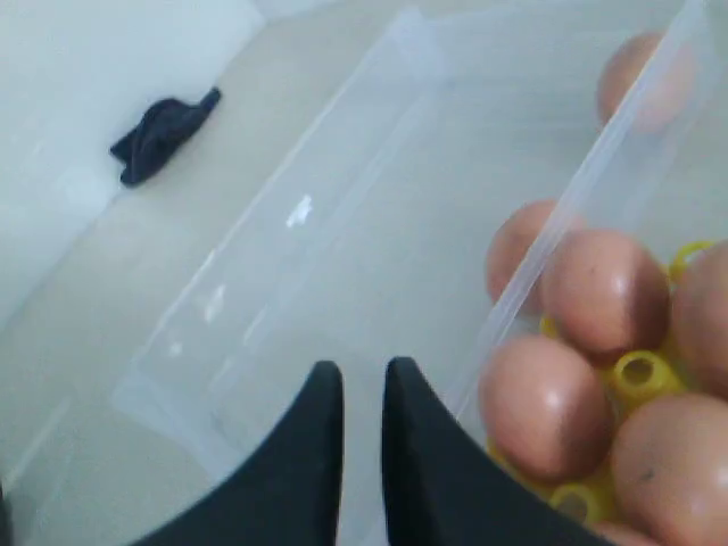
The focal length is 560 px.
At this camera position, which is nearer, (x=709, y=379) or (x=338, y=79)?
(x=709, y=379)

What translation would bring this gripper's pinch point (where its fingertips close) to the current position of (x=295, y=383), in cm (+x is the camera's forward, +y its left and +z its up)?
(24.6, 4.3, -5.5)

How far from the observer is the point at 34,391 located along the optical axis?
2.057 feet

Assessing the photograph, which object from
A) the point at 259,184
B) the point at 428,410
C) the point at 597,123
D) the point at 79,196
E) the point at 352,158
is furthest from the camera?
the point at 79,196

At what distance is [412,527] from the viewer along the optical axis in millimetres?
76

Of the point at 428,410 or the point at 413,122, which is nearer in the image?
the point at 428,410

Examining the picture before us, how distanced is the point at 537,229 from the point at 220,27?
2.891ft

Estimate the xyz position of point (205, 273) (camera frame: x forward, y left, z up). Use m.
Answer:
(0.399, 0.112, -0.016)

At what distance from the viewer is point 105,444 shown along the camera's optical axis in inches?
18.60

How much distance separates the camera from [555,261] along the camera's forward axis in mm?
217

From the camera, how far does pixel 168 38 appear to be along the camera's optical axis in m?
0.933

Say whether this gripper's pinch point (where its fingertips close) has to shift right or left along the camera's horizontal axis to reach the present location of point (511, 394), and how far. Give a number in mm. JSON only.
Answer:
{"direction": "right", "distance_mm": 50}

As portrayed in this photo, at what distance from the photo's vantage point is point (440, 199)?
0.390 meters

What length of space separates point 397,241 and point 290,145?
0.289m

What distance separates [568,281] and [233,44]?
3.067ft

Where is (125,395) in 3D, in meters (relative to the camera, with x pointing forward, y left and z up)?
(0.369, 0.154, -0.094)

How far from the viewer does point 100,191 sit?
92.7 cm

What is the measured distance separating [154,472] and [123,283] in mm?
320

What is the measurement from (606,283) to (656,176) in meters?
0.130

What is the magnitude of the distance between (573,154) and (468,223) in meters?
0.074

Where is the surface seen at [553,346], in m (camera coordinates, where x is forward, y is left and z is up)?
(0.188, -0.064, -0.032)

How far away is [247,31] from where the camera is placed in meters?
1.010

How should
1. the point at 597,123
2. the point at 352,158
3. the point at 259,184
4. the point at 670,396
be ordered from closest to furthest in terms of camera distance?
the point at 670,396 < the point at 597,123 < the point at 352,158 < the point at 259,184

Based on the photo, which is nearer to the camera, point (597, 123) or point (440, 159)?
point (597, 123)

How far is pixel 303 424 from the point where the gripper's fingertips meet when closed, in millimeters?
33

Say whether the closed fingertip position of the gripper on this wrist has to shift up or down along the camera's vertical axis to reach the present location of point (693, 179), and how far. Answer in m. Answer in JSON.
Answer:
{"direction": "up", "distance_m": 0.067}

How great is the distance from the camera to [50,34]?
829mm
